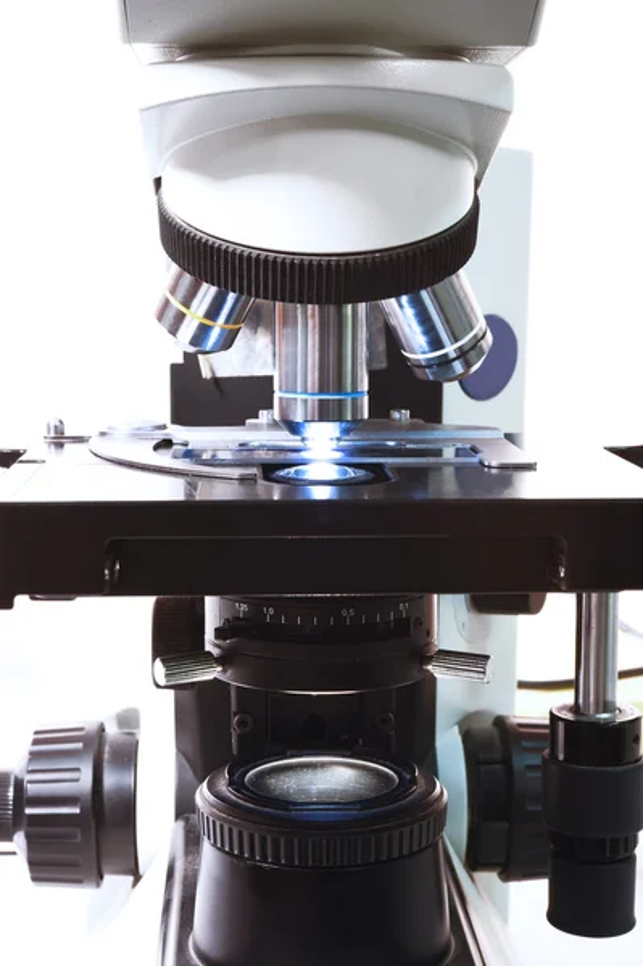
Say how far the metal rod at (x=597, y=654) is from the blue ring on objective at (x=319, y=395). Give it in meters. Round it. ~0.10 meters
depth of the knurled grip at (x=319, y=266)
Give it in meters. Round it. ~0.47 meters
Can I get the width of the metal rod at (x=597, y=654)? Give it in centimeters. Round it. ~1 centimeter
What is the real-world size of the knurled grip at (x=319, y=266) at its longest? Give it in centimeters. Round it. ~7 centimeters
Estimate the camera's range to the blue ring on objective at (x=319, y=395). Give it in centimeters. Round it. ~52 centimeters
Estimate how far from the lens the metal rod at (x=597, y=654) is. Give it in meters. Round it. ~0.52 meters
